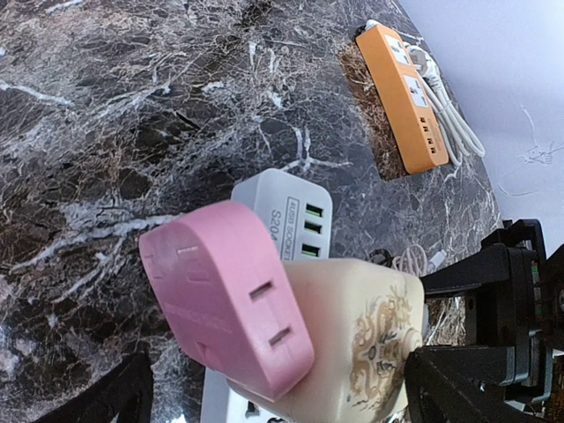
Q: Left or right: which way does the beige cube adapter near 361,307 travel to reach the pink adapter near 214,268 in this shot?
[A] right
[B] left
A: [B]
Q: To be centred horizontally in the shot, must the orange power strip move to the right or to the left?
[A] left
[B] right
A: [A]
Q: Select farther or closer: relative to the camera, which way must the pink adapter near 214,268 move to reach the orange power strip?
[A] farther
[B] closer
A: [A]
Q: in the picture, is the orange power strip down or up relative to the pink adapter near 214,268?
[A] down
[B] up
A: [B]
Q: Tell me whether the beige cube adapter near 361,307 needs to go down or up in the image to reach the orange power strip.
[A] up
[B] down
A: [A]
